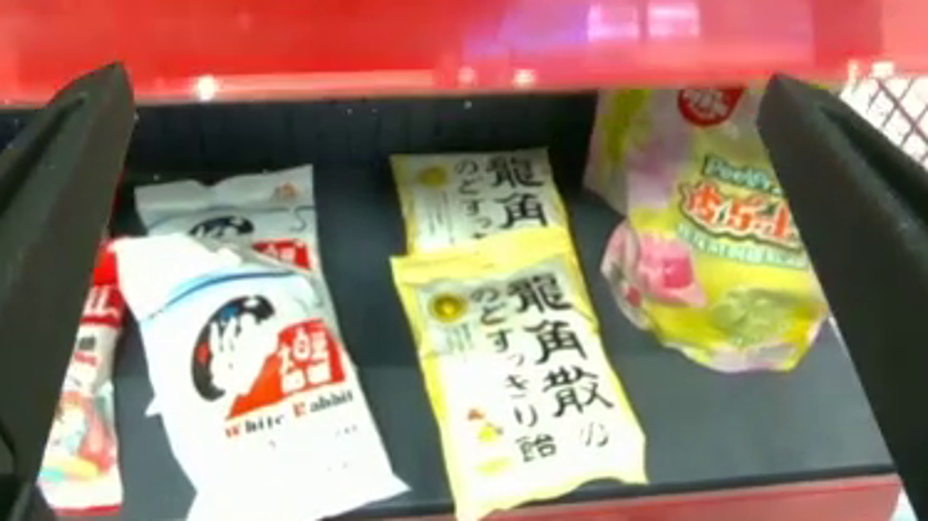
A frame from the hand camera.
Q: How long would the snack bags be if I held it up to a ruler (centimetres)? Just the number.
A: 18.0
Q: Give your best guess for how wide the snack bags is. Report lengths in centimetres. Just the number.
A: 11.9
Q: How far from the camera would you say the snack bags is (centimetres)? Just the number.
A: 54.4
